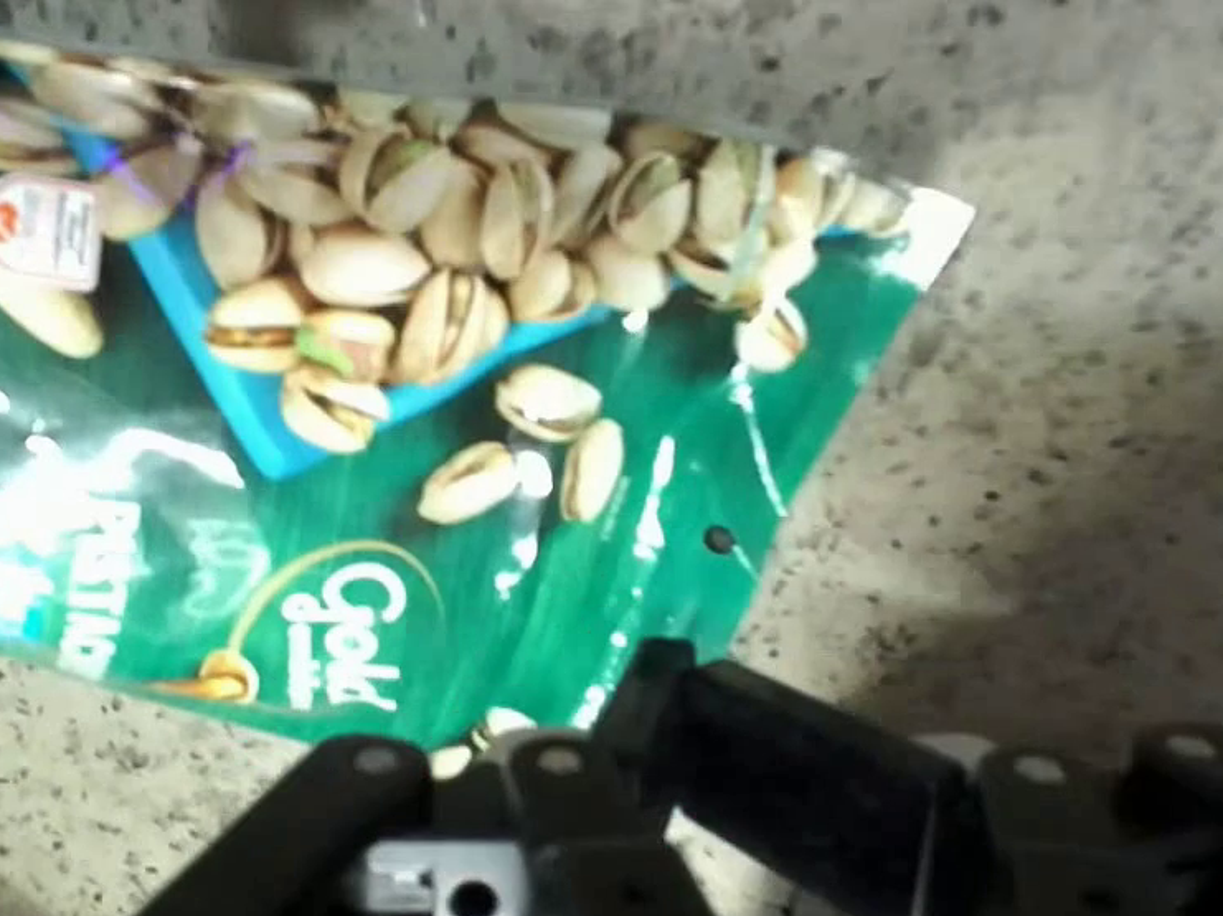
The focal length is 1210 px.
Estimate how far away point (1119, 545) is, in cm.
25.5
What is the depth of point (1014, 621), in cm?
26.4
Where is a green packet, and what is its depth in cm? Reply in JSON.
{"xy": [279, 398], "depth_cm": 19.2}
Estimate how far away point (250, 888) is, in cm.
10.4
